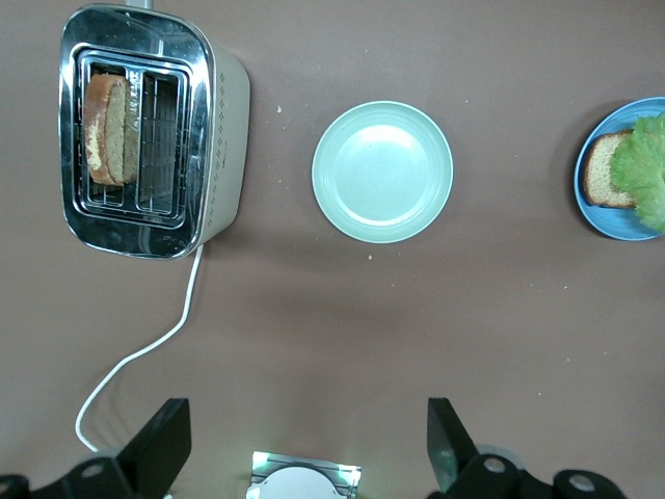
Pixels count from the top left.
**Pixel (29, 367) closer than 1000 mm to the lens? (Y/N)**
Y

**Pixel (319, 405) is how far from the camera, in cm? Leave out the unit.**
70

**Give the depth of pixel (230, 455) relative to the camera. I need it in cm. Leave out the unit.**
73

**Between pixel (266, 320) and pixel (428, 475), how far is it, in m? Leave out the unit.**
0.42

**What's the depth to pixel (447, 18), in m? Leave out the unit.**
0.54

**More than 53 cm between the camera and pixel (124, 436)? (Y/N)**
Y

